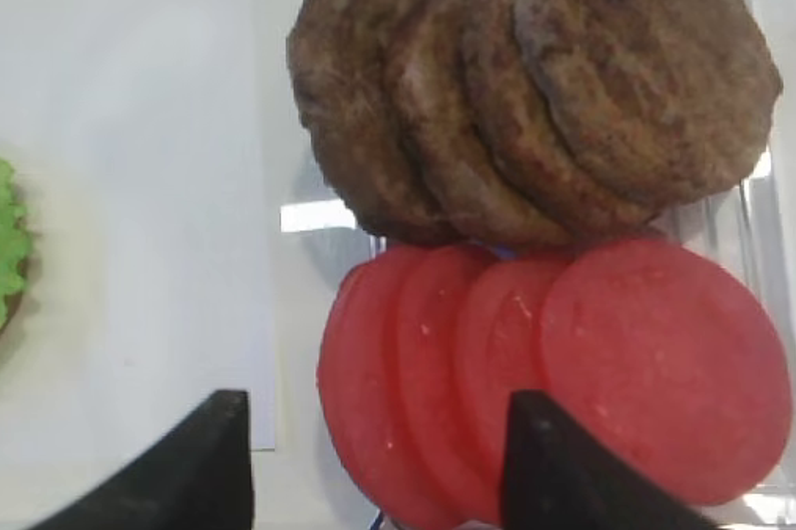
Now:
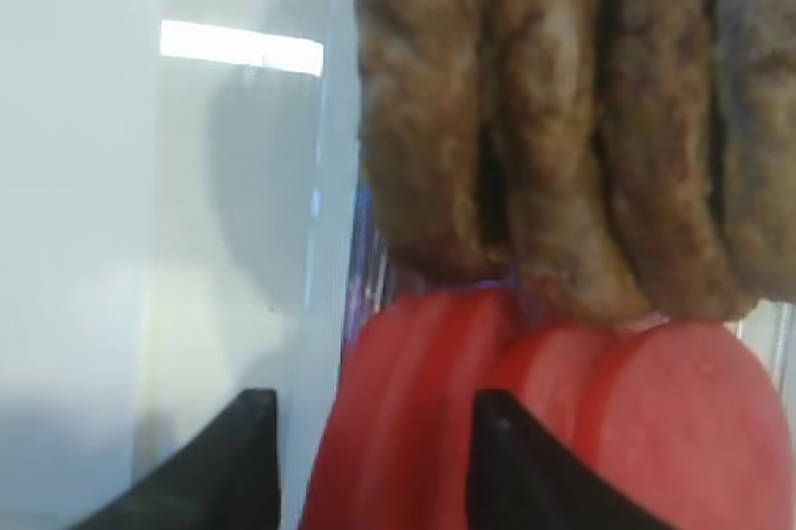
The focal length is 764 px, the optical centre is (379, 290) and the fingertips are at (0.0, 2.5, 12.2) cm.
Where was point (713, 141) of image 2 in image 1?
[544, 109]
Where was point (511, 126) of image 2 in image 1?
[407, 134]
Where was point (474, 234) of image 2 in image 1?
[418, 206]
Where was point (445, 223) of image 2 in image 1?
[376, 195]
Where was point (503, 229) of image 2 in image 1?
[433, 198]
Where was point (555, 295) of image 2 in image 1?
[479, 231]
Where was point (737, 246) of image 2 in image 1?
[590, 169]
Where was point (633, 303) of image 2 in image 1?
[544, 227]
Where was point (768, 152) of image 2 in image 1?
[568, 103]
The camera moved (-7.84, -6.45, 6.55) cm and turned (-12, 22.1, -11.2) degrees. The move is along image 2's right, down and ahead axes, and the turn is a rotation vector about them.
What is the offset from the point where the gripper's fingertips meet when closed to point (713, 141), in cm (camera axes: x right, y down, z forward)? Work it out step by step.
Match in image 1: (544, 109)
Lens distortion: small
Without the rotation = (544, 109) rotated by (12, -22.1, 11.2) degrees = (298, -58)
Disparity in x = 298 - 713 = -415 px
Pixels from centre = 298 - 379 = -81 px
Depth = (focal length * move right - pixels from centre * move ahead) / disparity = (764 * (-7.84) - (-81) * 6.55) / (-415) = (-5989.76 - (-530.55)) / (-415) = -5459.21 / (-415) = 13.2 cm
Right of the camera = (x - centre x) * depth / focal length = (713 - 379) * 13.2 / 764 = 5.8 cm
Down from the camera = (y - centre y) * depth / focal length = (141 - 290) * 13.2 / 764 = -2.6 cm
Offset = (right, down, depth) - fingertips = (5.8, -2.6, 13.2) - (0.0, 2.5, 12.2) = (5.8, -5.1, 1.0) cm
Between the fingers? no
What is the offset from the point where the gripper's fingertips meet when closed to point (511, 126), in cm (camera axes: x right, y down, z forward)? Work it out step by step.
Match in image 1: (407, 134)
Lens distortion: small
Without the rotation = (407, 134) rotated by (12, -22.1, 11.2) degrees = (145, -80)
Disparity in x = 145 - 511 = -366 px
Pixels from centre = 145 - 379 = -234 px
Depth = (focal length * move right - pixels from centre * move ahead) / disparity = (764 * (-7.84) - (-234) * 6.55) / (-366) = (-5989.76 - (-1532.7)) / (-366) = -4457.06 / (-366) = 12.2 cm
Right of the camera = (x - centre x) * depth / focal length = (511 - 379) * 12.2 / 764 = 2.1 cm
Down from the camera = (y - centre y) * depth / focal length = (126 - 290) * 12.2 / 764 = -2.6 cm
Offset = (right, down, depth) - fingertips = (2.1, -2.6, 12.2) - (0.0, 2.5, 12.2) = (2.1, -5.1, 0.0) cm
Between the fingers? no
